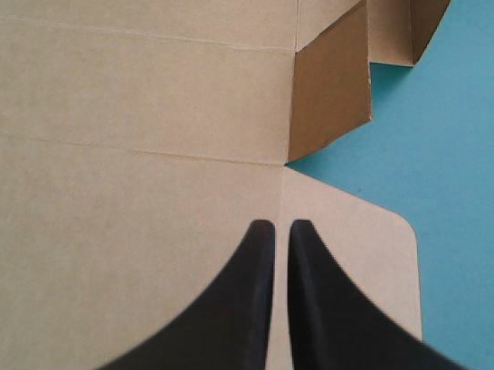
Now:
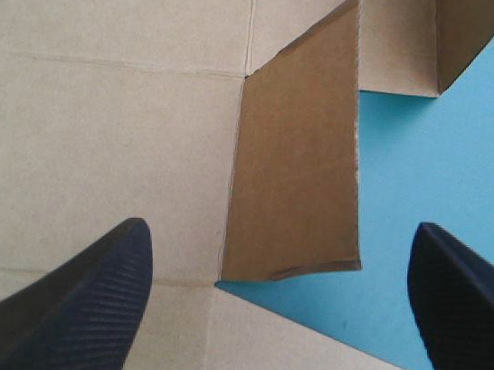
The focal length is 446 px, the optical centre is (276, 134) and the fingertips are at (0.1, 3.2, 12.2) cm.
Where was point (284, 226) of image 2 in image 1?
[328, 119]
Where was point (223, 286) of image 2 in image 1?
[289, 165]
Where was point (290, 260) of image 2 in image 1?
[333, 132]
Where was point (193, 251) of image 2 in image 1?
[271, 147]
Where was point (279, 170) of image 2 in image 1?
[322, 93]
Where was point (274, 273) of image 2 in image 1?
[323, 143]
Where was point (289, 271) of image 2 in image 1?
[332, 138]
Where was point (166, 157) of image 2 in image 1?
[251, 97]
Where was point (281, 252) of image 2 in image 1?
[327, 132]
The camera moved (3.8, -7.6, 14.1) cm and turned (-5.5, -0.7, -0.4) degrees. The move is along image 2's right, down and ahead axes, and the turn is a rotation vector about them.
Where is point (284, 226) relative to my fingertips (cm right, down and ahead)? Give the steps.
Same point in image 1: (328, 119)
Lens distortion: small
Without the rotation = (328, 119) rotated by (5.5, 0.7, 0.4) degrees = (334, 76)
Shift in y = 76 − 226 = -150 px
Pixels from centre = 76 − 134 = -58 px
Depth = (focal length × move down − pixels from centre × move ahead) / shift = (446 × (-7.6) − (-58) × 14.1) / (-150) = (-3389.6 − (-817.8)) / (-150) = -2571.8 / (-150) = 17.1 cm
Right of the camera = (x − centre x) × depth / focal length = (284 − 276) × 17.1 / 446 = 0.3 cm
Down from the camera = (y − centre y) × depth / focal length = (226 − 134) × 17.1 / 446 = 3.5 cm
Offset = (right, down, depth) − fingertips = (0.3, 3.5, 17.1) − (0.1, 3.2, 12.2) = (0.2, 0.3, 4.9) cm
Would the fingertips close on that exact spot? no
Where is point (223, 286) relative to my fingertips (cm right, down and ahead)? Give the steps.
Same point in image 1: (289, 165)
Lens distortion: small
Without the rotation = (289, 165) rotated by (5.5, 0.7, 0.4) degrees = (294, 122)
Shift in y = 122 − 286 = -164 px
Pixels from centre = 122 − 134 = -12 px
Depth = (focal length × move down − pixels from centre × move ahead) / shift = (446 × (-7.6) − (-12) × 14.1) / (-164) = (-3389.6 − (-169.2)) / (-164) = -3220.4 / (-164) = 19.6 cm
Right of the camera = (x − centre x) × depth / focal length = (223 − 276) × 19.6 / 446 = -2.3 cm
Down from the camera = (y − centre y) × depth / focal length = (286 − 134) × 19.6 / 446 = 6.7 cm
Offset = (right, down, depth) − fingertips = (-2.3, 6.7, 19.6) − (0.1, 3.2, 12.2) = (-2.4, 3.5, 7.4) cm
Would the fingertips close on that exact spot? no
